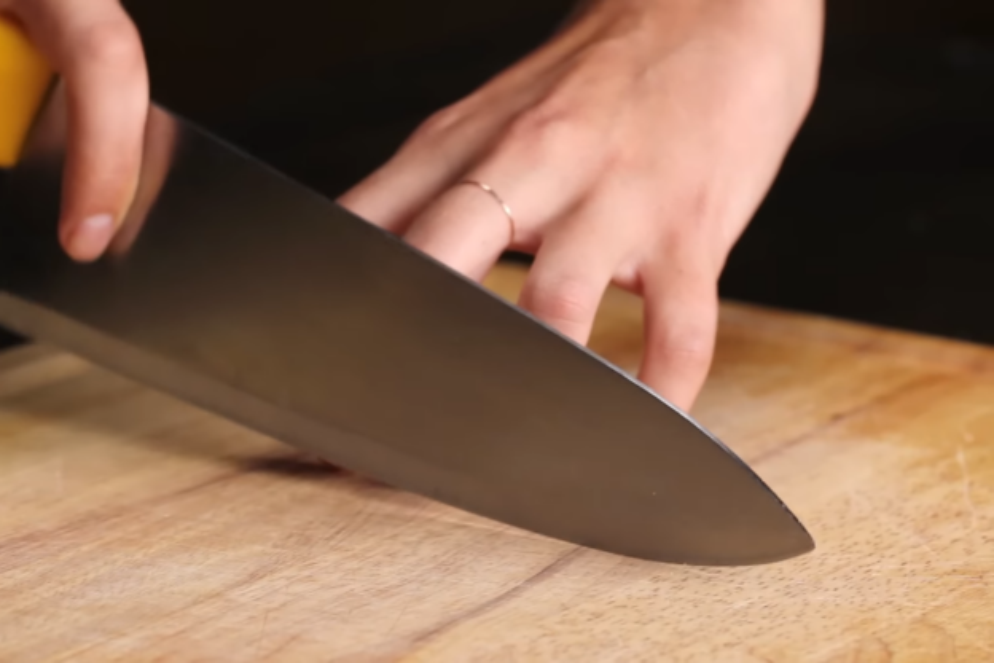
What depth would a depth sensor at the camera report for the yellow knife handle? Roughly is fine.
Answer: Looks like 49 centimetres.
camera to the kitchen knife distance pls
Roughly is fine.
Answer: The depth is 48 centimetres.
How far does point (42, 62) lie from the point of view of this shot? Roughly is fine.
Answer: Roughly 49 centimetres from the viewpoint.
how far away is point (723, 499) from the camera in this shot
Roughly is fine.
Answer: It's roughly 45 centimetres from the lens.
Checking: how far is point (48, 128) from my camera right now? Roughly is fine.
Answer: Point (48, 128) sits about 50 centimetres away.
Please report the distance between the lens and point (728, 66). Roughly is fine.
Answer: It's roughly 55 centimetres from the lens.
